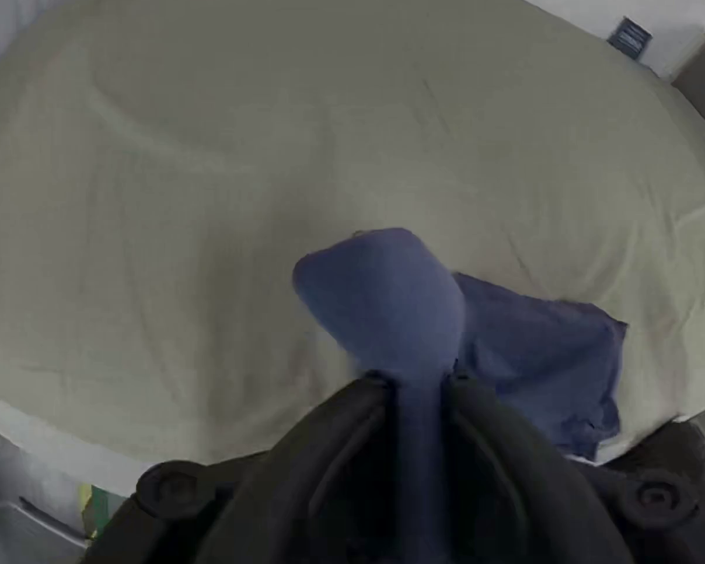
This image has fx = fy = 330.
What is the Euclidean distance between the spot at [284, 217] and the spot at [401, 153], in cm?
About 14.1 centimeters apart.
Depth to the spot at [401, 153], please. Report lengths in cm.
32.3 centimeters.
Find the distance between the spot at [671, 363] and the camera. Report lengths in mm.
Its depth is about 297 millimeters.
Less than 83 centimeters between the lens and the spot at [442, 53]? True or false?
True.
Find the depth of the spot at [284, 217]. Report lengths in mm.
I'd estimate 281 millimeters.
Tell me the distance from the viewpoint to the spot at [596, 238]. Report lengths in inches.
Approximately 13.2 inches.
